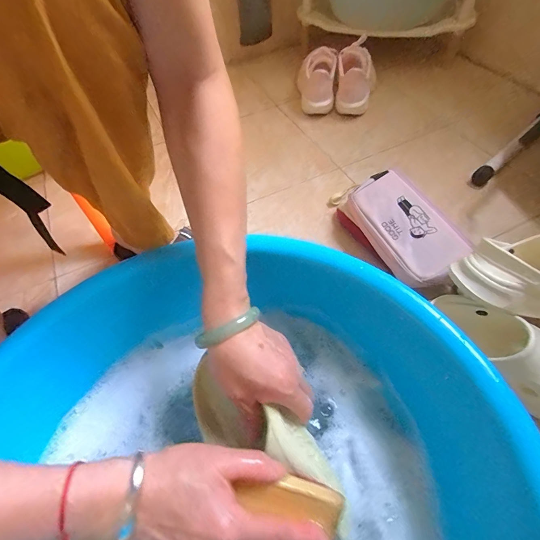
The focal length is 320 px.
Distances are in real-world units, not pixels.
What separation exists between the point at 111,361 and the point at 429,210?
0.511 meters

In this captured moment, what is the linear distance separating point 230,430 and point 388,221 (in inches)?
15.34

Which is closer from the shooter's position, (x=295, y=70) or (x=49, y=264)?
(x=49, y=264)

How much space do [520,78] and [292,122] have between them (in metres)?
0.592

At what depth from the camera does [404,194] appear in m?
0.527

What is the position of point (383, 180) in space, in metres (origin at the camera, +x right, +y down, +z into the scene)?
(0.197, -0.155, 0.553)

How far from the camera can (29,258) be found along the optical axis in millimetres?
592

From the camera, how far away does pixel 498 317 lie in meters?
0.418

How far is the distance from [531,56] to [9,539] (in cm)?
117.4

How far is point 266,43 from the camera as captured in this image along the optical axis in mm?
977

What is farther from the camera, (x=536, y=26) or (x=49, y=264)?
(x=536, y=26)

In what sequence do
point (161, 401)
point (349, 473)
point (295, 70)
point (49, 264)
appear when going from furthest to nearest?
point (295, 70), point (49, 264), point (161, 401), point (349, 473)

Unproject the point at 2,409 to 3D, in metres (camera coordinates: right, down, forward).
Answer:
(-0.284, 0.148, 0.337)

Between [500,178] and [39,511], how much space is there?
849mm

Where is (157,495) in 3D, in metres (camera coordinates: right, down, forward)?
(-0.080, 0.160, 0.226)

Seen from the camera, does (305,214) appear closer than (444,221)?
No

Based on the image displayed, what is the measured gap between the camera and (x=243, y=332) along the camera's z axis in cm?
28.5

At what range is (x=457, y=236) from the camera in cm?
47.2

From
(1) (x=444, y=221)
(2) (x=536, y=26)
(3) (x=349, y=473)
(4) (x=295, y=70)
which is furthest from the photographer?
(4) (x=295, y=70)

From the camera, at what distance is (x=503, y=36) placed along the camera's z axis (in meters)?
0.835

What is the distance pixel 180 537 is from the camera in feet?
0.728

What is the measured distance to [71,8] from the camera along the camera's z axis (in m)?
0.172

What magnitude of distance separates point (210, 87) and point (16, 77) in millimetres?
129
